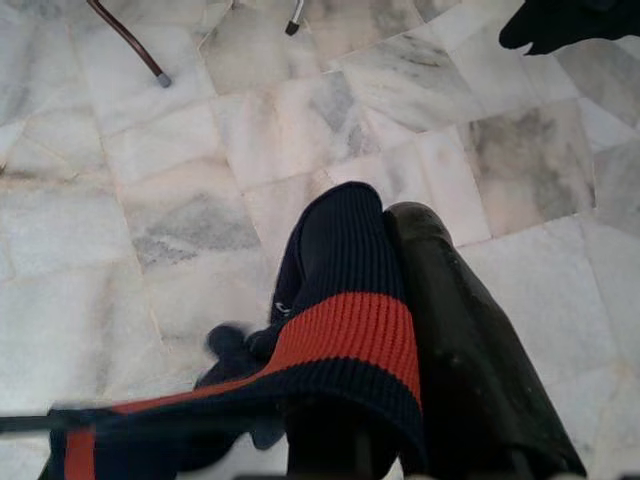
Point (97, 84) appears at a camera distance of 94.0 cm.
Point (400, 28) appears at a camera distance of 110.0 cm.
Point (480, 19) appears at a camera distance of 114.1 cm.
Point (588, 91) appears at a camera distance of 107.1 cm.
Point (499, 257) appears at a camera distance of 87.5 cm.
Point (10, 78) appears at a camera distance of 92.7 cm.
